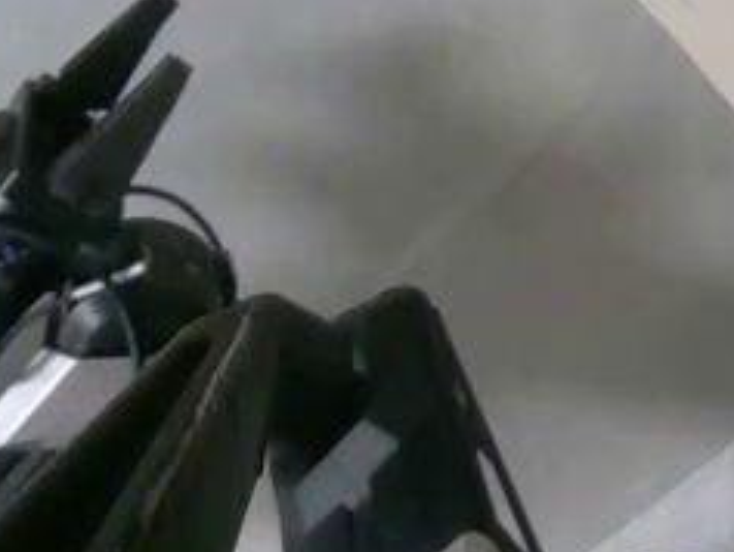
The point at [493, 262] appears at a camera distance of 84.4 cm.
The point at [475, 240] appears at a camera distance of 82.7 cm.
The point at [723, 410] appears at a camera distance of 95.2 cm.
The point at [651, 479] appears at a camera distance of 101.7 cm.
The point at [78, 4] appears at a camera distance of 73.0 cm.
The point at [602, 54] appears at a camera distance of 70.8 cm.
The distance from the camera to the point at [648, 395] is 94.3 cm.
